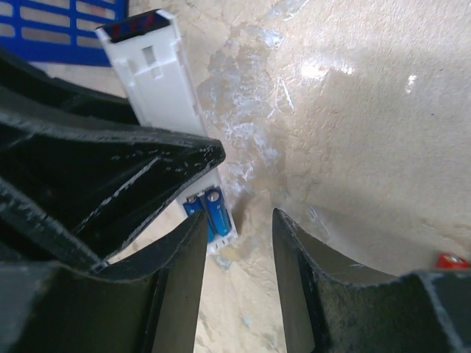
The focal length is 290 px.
Input: Is the target, the blue battery @ 218,213, left or right of where the fingers are?
1. left
2. right
Output: 1
Input: Compute the distance along the gripper's forward axis from the finger tips to the blue battery @ 218,213. Give it in millimetres.
Output: 18mm.
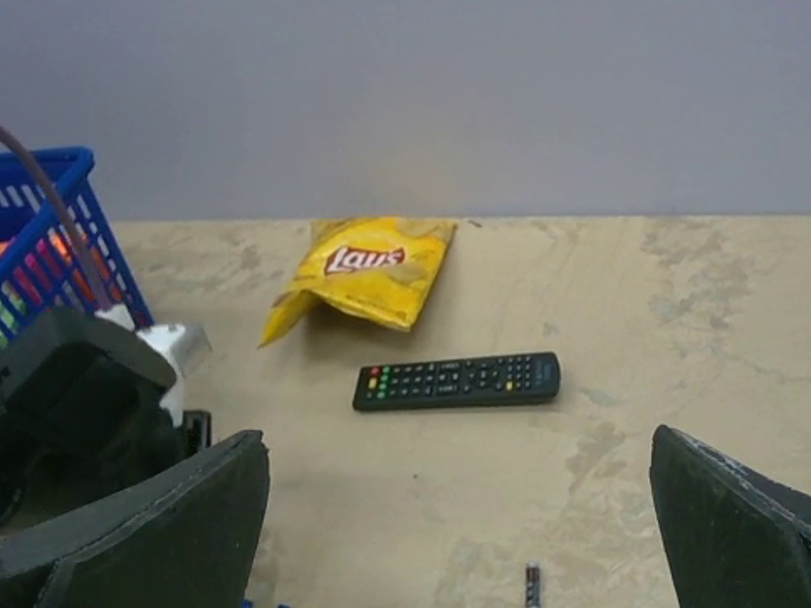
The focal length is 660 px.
Input: Is the target, the remote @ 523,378, left or right of where the fingers are?
1. right
2. left
Output: 1
Input: Compute the distance along the gripper's forward axis from the finger tips to the remote.
1. 163mm
2. 272mm
Output: 2
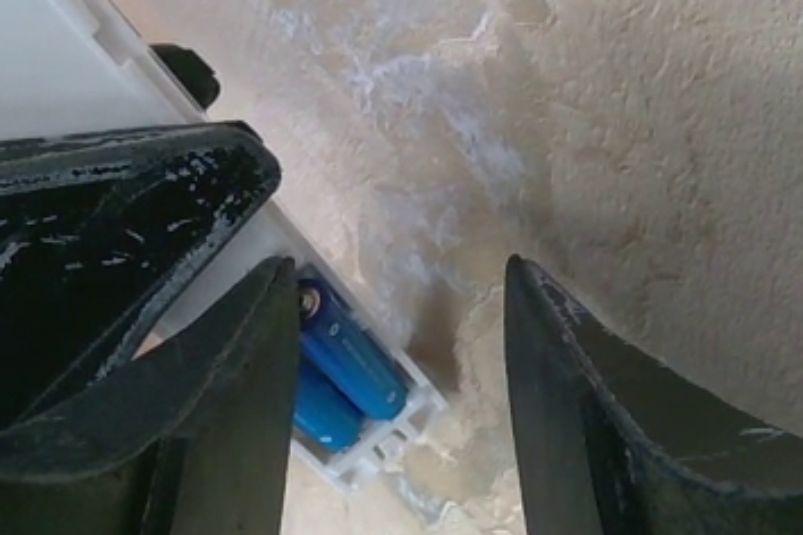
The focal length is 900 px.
Input: Is the target, the blue battery @ 336,343, left or right of where the fingers are?
1. left
2. right
Output: 1
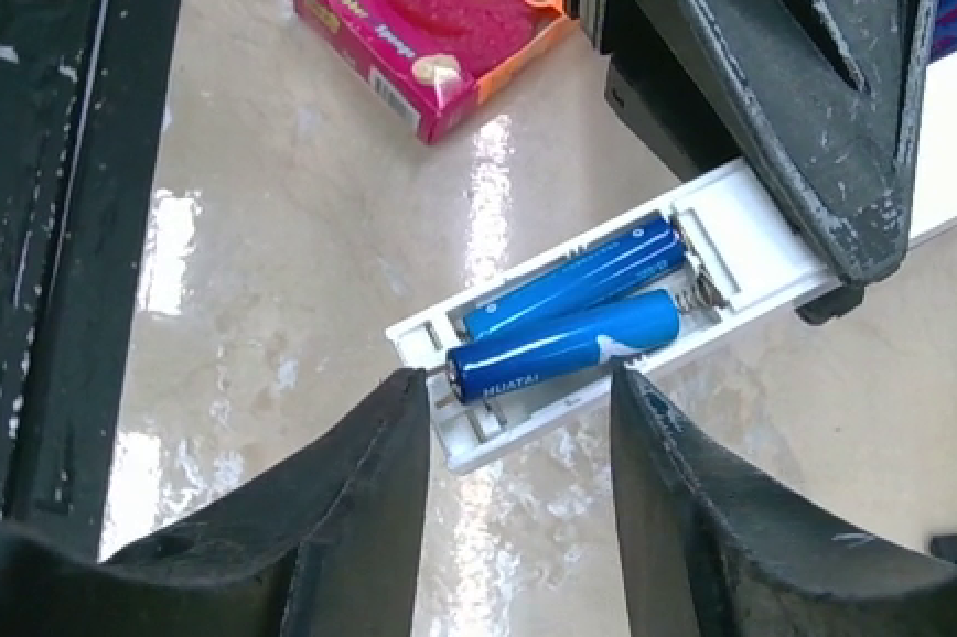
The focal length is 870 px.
Input: Is the target, the seated blue battery @ 609,270, left or right of where the fingers are?
1. right
2. left
Output: 1
